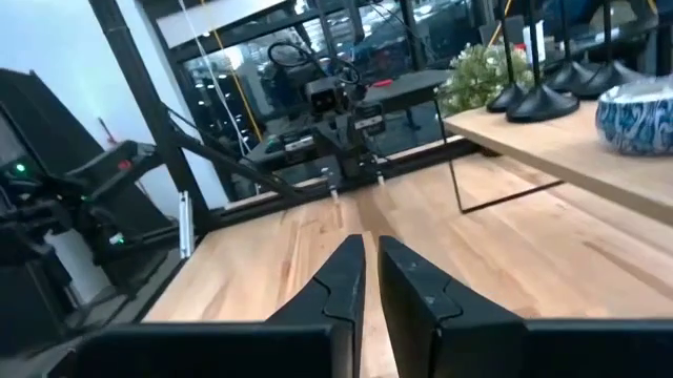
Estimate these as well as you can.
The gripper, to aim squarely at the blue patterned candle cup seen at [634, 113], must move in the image up.
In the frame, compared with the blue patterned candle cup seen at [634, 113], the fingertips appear lower.
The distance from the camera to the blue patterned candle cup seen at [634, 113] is 199 mm.
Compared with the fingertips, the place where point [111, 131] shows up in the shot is higher.
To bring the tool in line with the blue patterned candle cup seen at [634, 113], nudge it right.
